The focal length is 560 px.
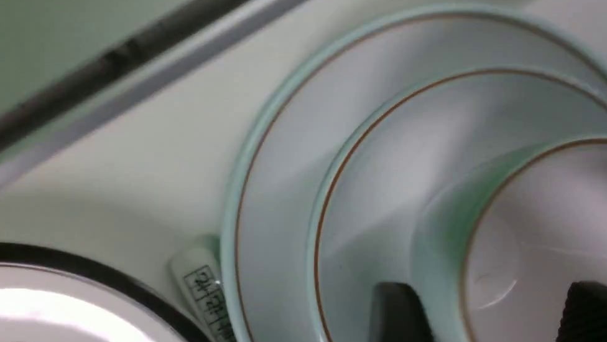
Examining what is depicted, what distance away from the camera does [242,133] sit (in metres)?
0.220

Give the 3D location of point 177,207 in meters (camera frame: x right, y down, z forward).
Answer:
(-0.049, 0.014, 0.215)

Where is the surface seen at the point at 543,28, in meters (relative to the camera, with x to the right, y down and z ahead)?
(0.093, -0.055, 0.225)

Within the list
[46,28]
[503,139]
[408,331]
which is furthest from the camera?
[503,139]

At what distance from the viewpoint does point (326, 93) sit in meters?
0.209

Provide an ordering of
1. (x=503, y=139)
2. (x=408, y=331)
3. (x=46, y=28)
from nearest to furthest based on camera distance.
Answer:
(x=408, y=331), (x=46, y=28), (x=503, y=139)

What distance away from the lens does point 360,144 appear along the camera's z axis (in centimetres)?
21.7

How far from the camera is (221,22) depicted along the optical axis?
21.7 cm

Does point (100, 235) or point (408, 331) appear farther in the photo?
point (100, 235)

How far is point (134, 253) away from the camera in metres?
0.211

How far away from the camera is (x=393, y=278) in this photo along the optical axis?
22.2cm

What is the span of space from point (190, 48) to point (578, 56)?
6.01 inches

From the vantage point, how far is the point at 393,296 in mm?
108

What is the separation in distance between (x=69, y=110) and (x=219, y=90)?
0.184 ft

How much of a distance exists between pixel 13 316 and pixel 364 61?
0.156 metres

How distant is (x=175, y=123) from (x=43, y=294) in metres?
0.077

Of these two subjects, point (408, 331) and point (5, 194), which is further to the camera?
point (5, 194)

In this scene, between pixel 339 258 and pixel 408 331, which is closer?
pixel 408 331

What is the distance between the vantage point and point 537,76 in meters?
0.230

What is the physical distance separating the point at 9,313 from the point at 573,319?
0.176m

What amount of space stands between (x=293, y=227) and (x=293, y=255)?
0.010 m

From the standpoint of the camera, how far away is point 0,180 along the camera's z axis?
20.2cm

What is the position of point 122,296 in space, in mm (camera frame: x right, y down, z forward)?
(-62, 43, 190)
